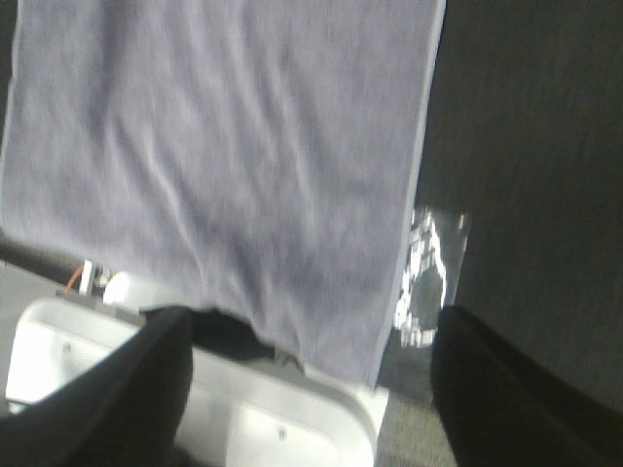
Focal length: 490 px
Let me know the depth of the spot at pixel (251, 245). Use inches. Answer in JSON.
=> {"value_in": 13.3}
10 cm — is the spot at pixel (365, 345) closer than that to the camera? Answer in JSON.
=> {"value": false}
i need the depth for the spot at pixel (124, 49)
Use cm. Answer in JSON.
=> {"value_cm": 35.1}
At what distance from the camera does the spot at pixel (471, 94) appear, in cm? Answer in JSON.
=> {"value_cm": 29.3}
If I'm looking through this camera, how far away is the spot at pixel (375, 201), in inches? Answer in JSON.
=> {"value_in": 12.3}
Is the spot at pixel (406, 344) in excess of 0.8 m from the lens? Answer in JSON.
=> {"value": false}
